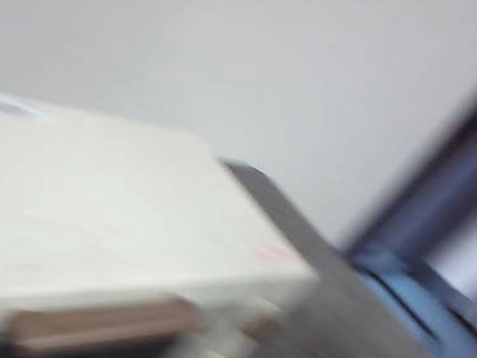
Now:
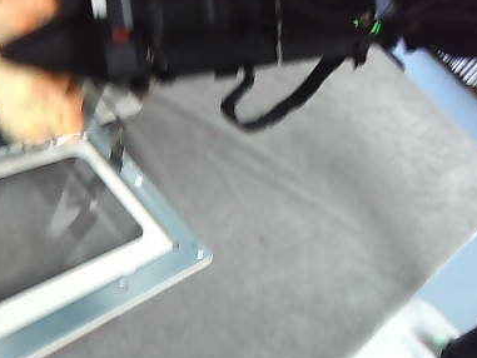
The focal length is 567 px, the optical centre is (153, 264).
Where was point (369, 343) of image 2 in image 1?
out of view
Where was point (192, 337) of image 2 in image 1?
out of view
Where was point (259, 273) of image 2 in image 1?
out of view
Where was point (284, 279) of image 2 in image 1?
out of view
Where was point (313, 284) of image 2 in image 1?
out of view
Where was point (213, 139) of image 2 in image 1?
out of view
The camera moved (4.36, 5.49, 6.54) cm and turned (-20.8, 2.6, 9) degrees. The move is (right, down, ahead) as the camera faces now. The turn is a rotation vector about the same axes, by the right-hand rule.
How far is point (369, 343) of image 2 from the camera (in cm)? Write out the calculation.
Same point in image 1: out of view, so can't triangulate
Depth by eye ≈ 51.5 cm
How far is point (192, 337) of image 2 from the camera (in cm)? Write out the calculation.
Same point in image 1: out of view, so can't triangulate
Depth by eye ≈ 43.8 cm
